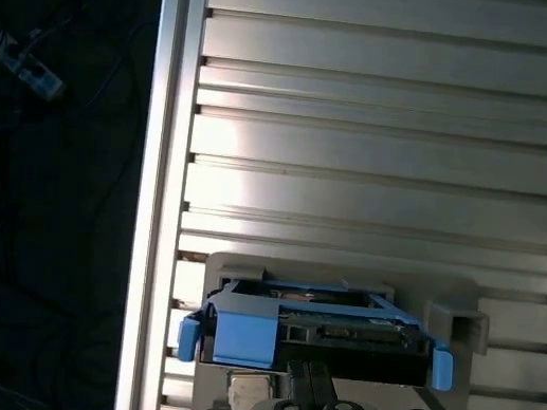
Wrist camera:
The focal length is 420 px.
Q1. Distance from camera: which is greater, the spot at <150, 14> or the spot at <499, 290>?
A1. spot at <150, 14>

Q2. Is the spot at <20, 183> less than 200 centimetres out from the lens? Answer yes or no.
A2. Yes

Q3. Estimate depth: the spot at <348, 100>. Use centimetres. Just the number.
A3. 34.0

